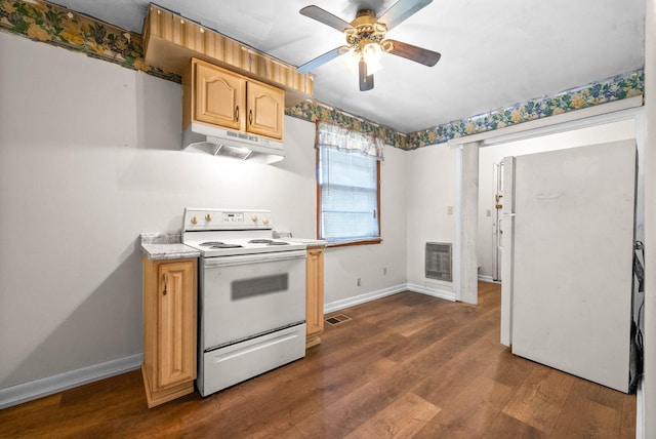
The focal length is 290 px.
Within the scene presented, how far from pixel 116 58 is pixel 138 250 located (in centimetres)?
140

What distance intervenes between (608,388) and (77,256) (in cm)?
368

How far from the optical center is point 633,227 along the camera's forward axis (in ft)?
6.22

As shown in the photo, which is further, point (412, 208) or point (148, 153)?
point (412, 208)

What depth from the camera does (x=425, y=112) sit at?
3.66 meters

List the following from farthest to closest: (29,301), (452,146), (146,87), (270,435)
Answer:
(452,146)
(146,87)
(29,301)
(270,435)

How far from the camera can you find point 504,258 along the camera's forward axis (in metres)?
2.53

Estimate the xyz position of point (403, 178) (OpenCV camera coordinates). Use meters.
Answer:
(1.16, -0.62, 4.48)

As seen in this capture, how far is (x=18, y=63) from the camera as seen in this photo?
5.92 feet

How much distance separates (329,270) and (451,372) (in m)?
1.67

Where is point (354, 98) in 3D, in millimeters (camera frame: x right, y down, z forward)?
(293, -1351, 3275)

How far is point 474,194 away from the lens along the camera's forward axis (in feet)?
12.5

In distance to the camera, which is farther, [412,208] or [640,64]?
[412,208]

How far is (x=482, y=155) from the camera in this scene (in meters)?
5.45

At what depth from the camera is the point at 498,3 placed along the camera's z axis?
185 cm

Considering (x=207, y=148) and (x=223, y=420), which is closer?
(x=223, y=420)

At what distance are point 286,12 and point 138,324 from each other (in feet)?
8.07

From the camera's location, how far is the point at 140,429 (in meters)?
1.58

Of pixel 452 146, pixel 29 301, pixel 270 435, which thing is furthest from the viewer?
pixel 452 146

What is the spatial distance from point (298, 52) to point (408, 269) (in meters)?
3.37

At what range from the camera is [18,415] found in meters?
1.67

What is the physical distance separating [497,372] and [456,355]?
1.05 feet

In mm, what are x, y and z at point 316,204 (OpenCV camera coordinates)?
(-135, -170, 3334)
